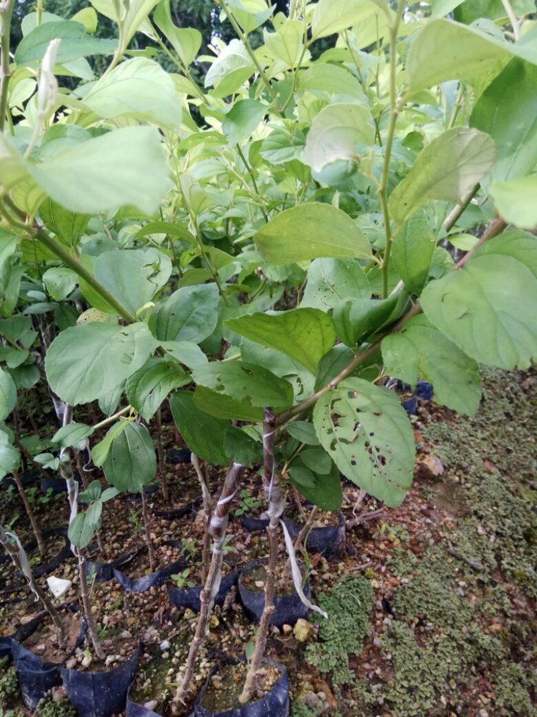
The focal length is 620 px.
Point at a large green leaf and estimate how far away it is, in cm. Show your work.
Location: (368, 437)
Edges: (338, 387), (403, 499)
Span in pixels = √((403 - 338)² + (499 - 387)²) = 129 px
Actual span ≈ 8.5 cm
Distance = focal length · actual span / span in pixels = 620 · 8.5 / 129 = 40.9 cm
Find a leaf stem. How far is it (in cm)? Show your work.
Location: (390, 144)
Edges: (384, 297), (401, 2)
Span in pixels = √((401 - 384)² + (297 - 2)²) = 295 px
Actual span ≈ 17.7 cm
Distance = focal length · actual span / span in pixels = 620 · 17.7 / 295 = 37.2 cm
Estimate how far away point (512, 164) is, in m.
0.404
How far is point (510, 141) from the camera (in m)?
0.404
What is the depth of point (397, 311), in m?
0.423
